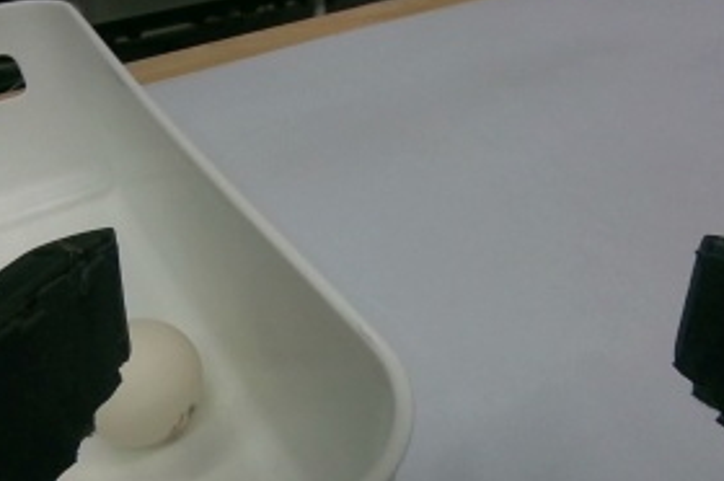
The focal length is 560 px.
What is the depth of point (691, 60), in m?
0.428
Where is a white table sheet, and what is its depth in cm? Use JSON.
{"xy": [495, 151], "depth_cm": 33.1}
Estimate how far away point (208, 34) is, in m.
1.717
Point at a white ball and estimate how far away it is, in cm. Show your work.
Location: (140, 420)
Edge pixels: (133, 445), (176, 328)
Size in the image = √((176 - 133)² + (445 - 328)²) = 125 px
Physical size ≈ 3.9 cm
Distance from the camera = focal length × physical size / size in the image = 560 × 3.9 / 125 = 17.5 cm
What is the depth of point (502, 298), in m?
0.241
